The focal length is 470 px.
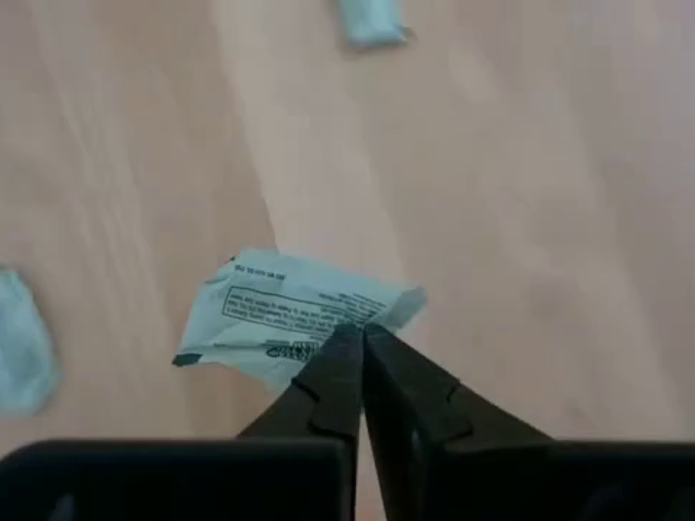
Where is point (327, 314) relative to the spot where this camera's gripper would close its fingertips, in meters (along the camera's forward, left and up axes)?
(0.004, 0.007, 0.006)

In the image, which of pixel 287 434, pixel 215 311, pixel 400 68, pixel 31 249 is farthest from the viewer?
pixel 400 68

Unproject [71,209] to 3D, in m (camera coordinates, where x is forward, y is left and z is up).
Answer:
(0.174, 0.108, 0.020)

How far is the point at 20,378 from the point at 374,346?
0.14 metres

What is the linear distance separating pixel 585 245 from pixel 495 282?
1.76 inches

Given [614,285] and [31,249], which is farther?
[614,285]

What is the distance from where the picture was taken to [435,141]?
0.669ft

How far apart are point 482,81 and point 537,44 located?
34mm

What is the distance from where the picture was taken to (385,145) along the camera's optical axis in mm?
200

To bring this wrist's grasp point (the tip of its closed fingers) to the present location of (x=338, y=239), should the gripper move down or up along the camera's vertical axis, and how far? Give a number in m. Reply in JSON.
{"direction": "up", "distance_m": 0.027}

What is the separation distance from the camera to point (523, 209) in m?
0.21

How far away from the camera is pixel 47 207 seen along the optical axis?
172 mm

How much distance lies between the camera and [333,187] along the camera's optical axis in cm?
19.3

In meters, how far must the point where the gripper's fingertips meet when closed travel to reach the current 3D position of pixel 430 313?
0.09

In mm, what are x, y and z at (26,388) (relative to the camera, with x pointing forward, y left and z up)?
(162, 118, -47)

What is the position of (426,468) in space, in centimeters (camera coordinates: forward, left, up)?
(6.4, -1.0, -2.8)

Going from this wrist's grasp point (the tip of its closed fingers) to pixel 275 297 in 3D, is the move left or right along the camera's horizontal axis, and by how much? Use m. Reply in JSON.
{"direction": "left", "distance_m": 0.020}

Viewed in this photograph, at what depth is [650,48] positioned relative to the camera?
0.23m

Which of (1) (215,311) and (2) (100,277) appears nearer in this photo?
(1) (215,311)

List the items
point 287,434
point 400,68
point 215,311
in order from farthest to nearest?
point 400,68
point 215,311
point 287,434

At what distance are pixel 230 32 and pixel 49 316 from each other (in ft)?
0.45

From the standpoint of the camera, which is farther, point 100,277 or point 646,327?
point 646,327

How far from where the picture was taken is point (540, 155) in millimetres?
211

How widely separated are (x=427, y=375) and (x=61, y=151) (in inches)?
6.75

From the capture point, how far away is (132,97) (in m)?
0.18

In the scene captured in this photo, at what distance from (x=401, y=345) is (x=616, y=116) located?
0.19 metres

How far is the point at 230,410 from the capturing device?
174 millimetres
